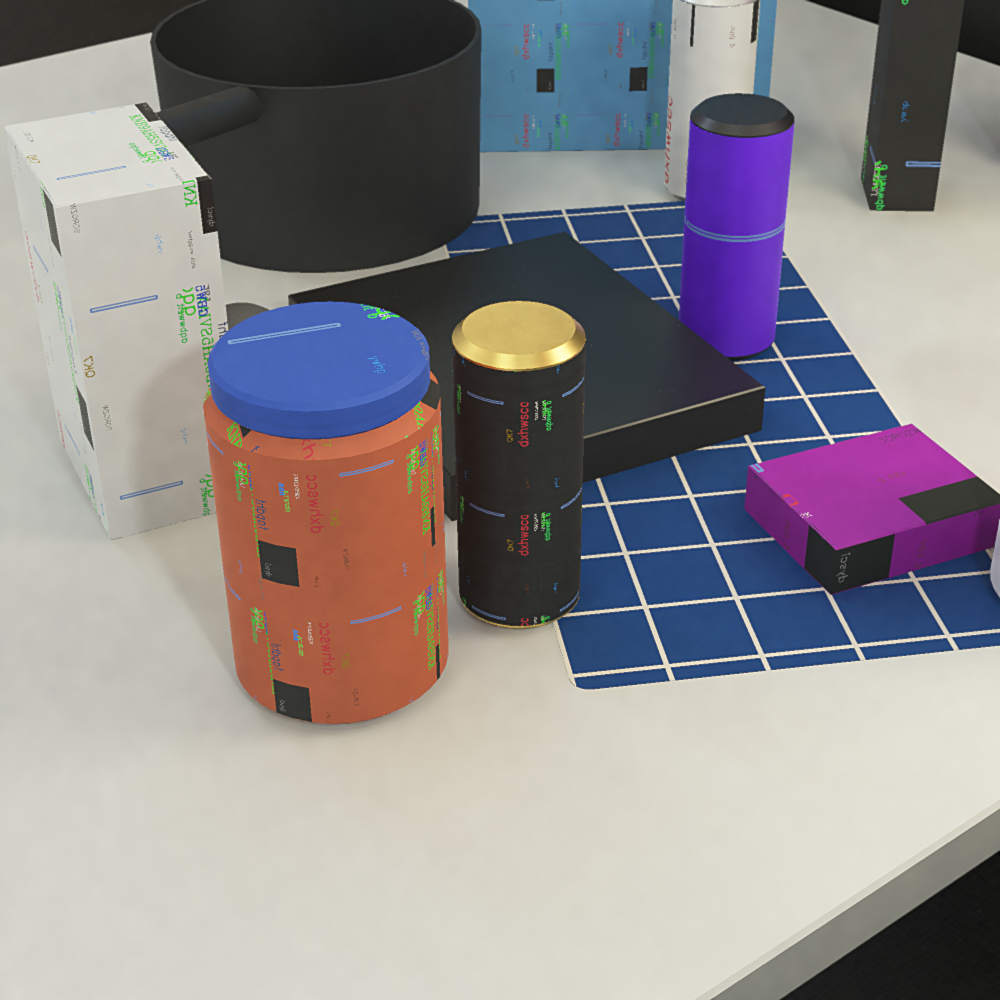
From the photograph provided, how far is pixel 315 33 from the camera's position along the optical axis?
1.13m

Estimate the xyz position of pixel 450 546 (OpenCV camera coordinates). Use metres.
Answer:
(-0.023, 0.021, 0.780)

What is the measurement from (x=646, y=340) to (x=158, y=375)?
26.5 centimetres

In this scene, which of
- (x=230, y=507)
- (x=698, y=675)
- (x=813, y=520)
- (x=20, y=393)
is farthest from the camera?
(x=20, y=393)

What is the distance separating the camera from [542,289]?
0.94m

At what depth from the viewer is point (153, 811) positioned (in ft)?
2.10

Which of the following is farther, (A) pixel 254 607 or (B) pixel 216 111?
(B) pixel 216 111

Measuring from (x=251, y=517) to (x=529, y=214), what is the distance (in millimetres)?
506

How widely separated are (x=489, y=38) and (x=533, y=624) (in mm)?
539

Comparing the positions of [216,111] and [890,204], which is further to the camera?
[890,204]

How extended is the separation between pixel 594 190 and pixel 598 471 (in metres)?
0.35

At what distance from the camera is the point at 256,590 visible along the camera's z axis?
0.65 metres

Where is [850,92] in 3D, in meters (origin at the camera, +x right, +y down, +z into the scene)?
(0.260, -0.302, 1.257)

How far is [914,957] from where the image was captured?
1.58 metres

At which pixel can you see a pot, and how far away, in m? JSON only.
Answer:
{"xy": [327, 142], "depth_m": 0.967}

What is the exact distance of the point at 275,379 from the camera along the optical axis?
1.999 feet

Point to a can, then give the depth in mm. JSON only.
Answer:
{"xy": [519, 462], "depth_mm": 675}

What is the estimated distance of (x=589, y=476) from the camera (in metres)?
0.82

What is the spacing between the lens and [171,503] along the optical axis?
0.79m
